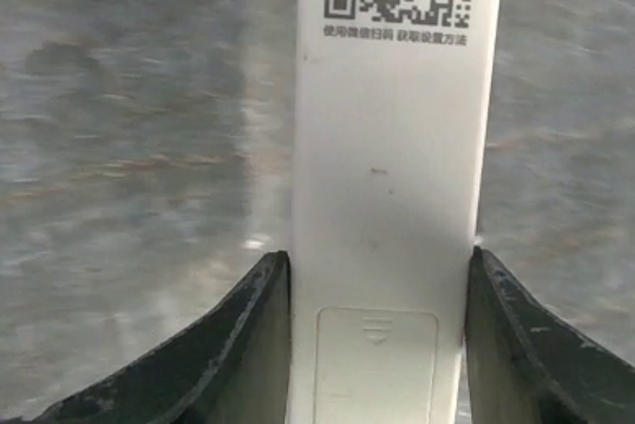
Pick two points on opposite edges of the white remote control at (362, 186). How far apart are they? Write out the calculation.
True span ≈ 3.4 cm
Edge pixels: (293, 183), (477, 191)
Span in pixels = √((477 - 293)² + (191 - 183)²) = 184 px
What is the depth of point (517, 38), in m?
0.249
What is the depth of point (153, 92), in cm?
19.9
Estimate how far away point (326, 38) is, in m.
0.122
